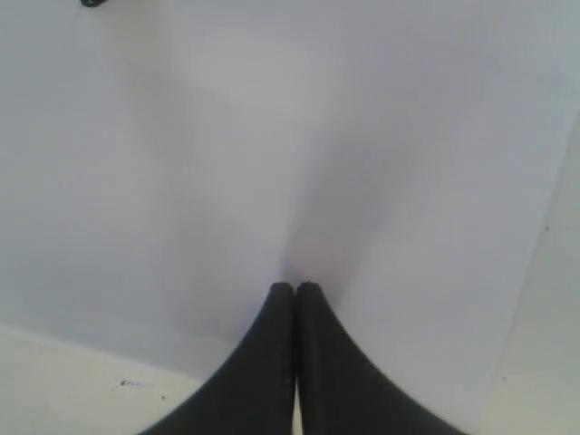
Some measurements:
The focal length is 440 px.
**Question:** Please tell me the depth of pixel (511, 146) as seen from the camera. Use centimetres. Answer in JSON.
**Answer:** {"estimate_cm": 13.1}

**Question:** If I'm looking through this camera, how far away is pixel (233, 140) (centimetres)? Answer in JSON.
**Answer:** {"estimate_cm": 12.9}

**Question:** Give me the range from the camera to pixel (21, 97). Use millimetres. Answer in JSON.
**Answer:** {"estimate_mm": 126}

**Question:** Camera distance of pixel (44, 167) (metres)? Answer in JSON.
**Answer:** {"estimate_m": 0.127}

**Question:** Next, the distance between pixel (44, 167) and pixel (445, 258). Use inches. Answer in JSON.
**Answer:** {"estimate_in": 4.6}

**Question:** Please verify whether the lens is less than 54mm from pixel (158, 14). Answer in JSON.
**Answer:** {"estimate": false}

